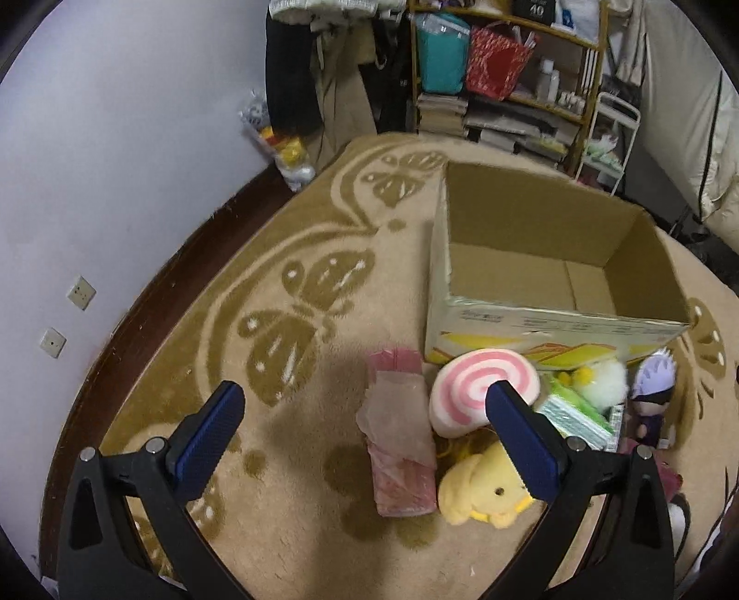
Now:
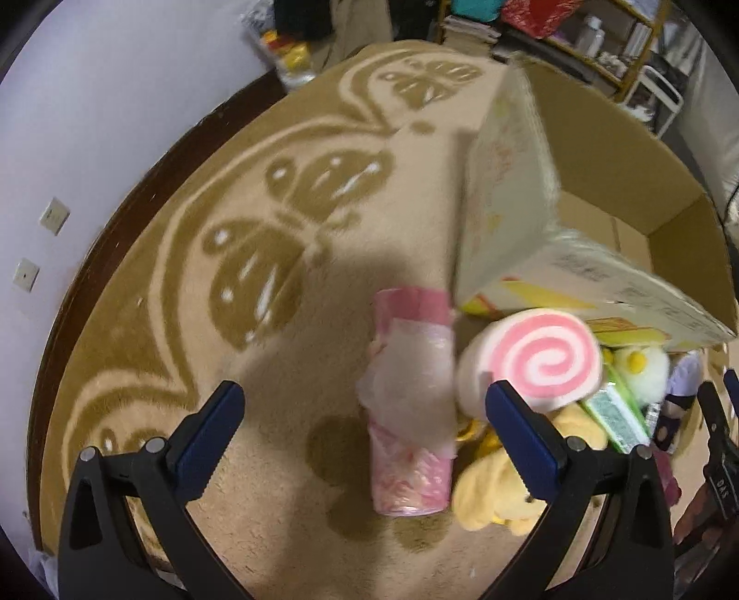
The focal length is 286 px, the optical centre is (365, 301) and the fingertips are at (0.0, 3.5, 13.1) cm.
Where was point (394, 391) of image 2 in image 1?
[382, 419]
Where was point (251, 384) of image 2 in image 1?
[281, 426]
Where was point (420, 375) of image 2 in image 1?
[401, 407]
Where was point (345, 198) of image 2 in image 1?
[342, 291]
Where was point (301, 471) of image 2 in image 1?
[321, 486]
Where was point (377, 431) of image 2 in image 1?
[373, 449]
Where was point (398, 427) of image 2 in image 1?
[389, 445]
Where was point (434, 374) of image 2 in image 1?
[412, 406]
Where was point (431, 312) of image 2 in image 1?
[406, 364]
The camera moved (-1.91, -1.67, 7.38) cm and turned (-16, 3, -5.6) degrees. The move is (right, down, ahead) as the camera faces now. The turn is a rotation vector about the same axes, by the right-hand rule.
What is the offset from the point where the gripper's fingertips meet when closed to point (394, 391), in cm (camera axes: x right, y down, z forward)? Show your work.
Same point in image 1: (382, 419)
Lens distortion: too large to triangulate
Estimated depth ~ 13.8 cm
Right of the camera ~ 1.4 cm
Down from the camera ~ 4.5 cm
From the fingertips = (right, down, depth) - fingertips = (1.4, 4.5, 13.8) - (0.0, 3.5, 13.1) = (1.4, 1.0, 0.7) cm
Is that point where the fingertips would close? maybe
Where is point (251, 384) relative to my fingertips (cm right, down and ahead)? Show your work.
Same point in image 1: (281, 426)
Lens distortion: too large to triangulate
Estimated depth ~ 16.4 cm
Right of the camera ~ -7.2 cm
Down from the camera ~ 5.2 cm
From the fingertips = (right, down, depth) - fingertips = (-7.2, 5.2, 16.4) - (0.0, 3.5, 13.1) = (-7.2, 1.7, 3.3) cm
Is that point where the fingertips would close? no
